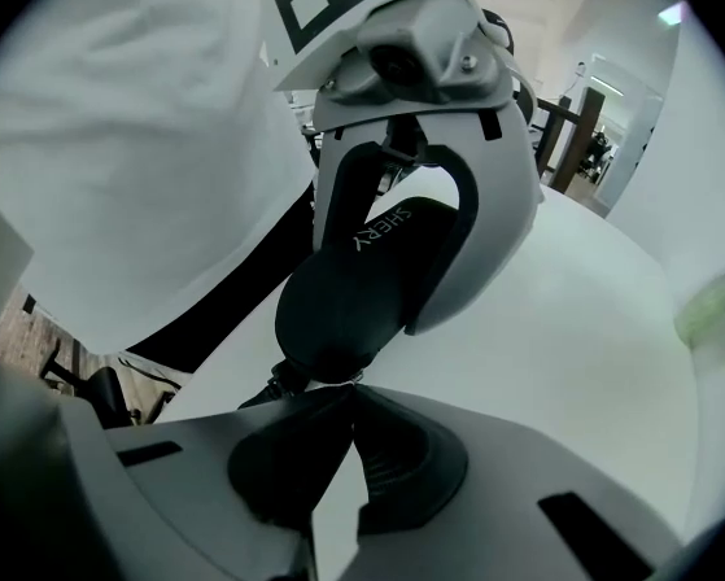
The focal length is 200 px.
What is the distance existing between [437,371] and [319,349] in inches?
3.35

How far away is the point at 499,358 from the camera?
0.126 meters

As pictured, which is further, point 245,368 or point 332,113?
point 245,368

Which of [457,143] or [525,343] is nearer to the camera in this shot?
[457,143]

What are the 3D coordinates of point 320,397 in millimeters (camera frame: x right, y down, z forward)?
(-17, 45, 74)

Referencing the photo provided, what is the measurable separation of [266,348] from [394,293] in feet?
0.335

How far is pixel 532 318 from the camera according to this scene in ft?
0.466

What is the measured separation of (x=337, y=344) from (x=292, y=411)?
38mm

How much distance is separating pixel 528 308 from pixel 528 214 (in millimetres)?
124

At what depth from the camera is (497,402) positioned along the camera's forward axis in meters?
0.109

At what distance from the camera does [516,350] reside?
0.128 metres

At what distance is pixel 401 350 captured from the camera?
133mm

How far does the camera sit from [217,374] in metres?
0.121

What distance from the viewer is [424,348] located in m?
0.134

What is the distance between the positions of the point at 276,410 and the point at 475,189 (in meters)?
0.119

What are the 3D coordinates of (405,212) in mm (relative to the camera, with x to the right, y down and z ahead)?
(28, -52, 123)

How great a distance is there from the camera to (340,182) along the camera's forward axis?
119 mm

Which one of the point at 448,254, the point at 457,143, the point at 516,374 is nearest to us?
the point at 457,143

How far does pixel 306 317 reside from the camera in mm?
93

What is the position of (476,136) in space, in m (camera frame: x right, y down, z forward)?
(0.051, -0.067, 0.066)

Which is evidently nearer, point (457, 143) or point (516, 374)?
point (457, 143)

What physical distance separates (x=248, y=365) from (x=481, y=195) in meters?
0.176

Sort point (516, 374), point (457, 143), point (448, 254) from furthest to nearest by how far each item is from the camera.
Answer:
point (516, 374) → point (448, 254) → point (457, 143)
